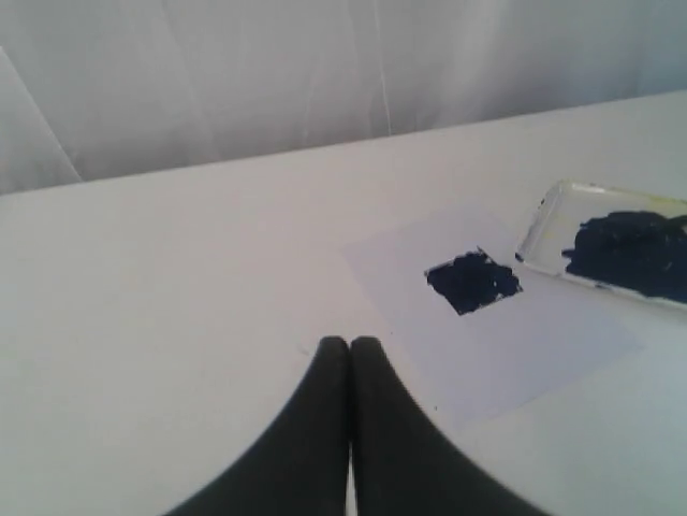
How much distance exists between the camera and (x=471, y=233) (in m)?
0.680

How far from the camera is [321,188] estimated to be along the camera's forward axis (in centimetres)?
81.4

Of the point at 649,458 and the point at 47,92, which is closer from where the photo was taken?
the point at 649,458

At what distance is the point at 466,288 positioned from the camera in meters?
0.602

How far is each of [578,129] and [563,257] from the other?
33.3 cm

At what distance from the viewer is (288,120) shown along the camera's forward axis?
945mm

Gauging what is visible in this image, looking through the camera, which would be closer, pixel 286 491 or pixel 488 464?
pixel 286 491

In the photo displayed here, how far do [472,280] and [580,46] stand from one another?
533mm

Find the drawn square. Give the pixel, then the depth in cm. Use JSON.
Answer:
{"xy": [474, 281], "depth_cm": 61.0}

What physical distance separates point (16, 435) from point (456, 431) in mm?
419

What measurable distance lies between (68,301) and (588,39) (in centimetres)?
88.9

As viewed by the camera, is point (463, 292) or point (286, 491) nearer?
point (286, 491)

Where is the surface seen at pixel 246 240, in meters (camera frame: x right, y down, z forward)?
(-0.131, 0.008, 0.727)

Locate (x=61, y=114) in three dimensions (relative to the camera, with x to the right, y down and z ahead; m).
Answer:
(-0.469, -0.200, 0.894)

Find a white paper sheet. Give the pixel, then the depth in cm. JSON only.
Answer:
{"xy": [516, 349], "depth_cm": 52.6}

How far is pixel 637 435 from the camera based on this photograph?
1.449 ft

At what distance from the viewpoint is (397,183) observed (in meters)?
0.798

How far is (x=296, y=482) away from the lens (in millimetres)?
66

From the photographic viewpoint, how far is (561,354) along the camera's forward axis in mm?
516
